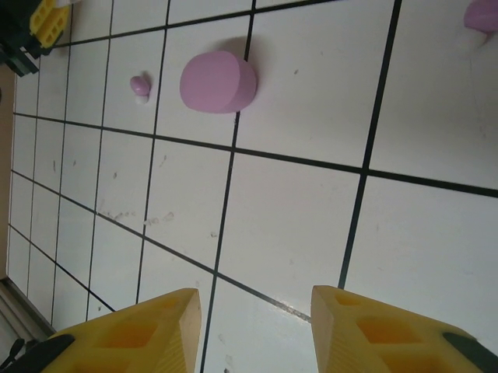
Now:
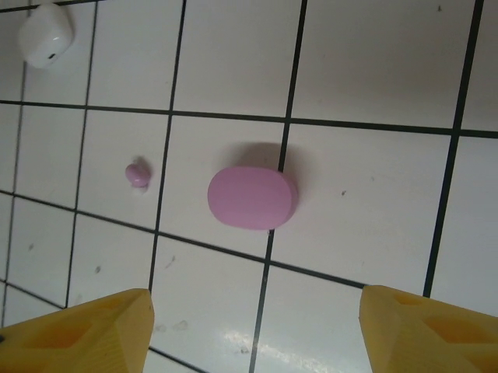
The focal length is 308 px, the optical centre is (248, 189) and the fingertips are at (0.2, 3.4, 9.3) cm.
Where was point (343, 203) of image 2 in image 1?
[296, 82]
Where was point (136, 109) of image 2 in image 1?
[143, 29]
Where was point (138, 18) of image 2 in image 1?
out of view
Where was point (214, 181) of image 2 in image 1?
[185, 69]
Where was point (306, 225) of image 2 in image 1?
[264, 110]
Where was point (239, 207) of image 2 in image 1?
[202, 92]
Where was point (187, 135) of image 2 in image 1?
[177, 44]
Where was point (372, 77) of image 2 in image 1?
out of view
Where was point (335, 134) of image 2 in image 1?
[290, 15]
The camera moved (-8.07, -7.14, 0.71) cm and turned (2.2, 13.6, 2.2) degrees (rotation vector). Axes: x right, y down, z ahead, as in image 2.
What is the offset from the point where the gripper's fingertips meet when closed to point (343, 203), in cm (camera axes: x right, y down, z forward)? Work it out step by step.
Same point in image 1: (296, 82)
Lens distortion: small
Without the rotation = (296, 82) rotated by (-2.2, -13.6, -2.2) degrees = (218, 95)
Disparity in x = 218 - 343 = -125 px
Pixels from centre = 218 - 248 = -30 px
Depth = (focal length * move right - pixels from centre * move ahead) / disparity = (308 * (-8.07) - (-30) * 0.71) / (-125) = (-2485.56 - (-21.3)) / (-125) = -2464.26 / (-125) = 19.7 cm
Right of the camera = (x - centre x) * depth / focal length = (343 - 248) * 19.7 / 308 = 6.1 cm
Down from the camera = (y - centre y) * depth / focal length = (203 - 189) * 19.7 / 308 = 0.9 cm
From the fingertips = (right, down, depth) - fingertips = (6.1, 0.9, 19.7) - (0.2, 3.4, 9.3) = (5.9, -2.5, 10.4) cm
Between the fingers? no
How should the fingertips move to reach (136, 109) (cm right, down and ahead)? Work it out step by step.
Same point in image 1: (143, 29)
Lens distortion: small
Without the rotation = (143, 29) rotated by (-2.2, -13.6, -2.2) degrees = (49, 31)
Disparity in x = 49 - 136 = -87 px
Pixels from centre = 49 - 248 = -199 px
Depth = (focal length * move right - pixels from centre * move ahead) / disparity = (308 * (-8.07) - (-199) * 0.71) / (-87) = (-2485.56 - (-141.29)) / (-87) = -2344.27 / (-87) = 26.9 cm
Right of the camera = (x - centre x) * depth / focal length = (136 - 248) * 26.9 / 308 = -9.8 cm
Down from the camera = (y - centre y) * depth / focal length = (109 - 189) * 26.9 / 308 = -7.0 cm
From the fingertips = (right, down, depth) - fingertips = (-9.8, -7.0, 26.9) - (0.2, 3.4, 9.3) = (-10.0, -10.4, 17.6) cm
Between the fingers? no
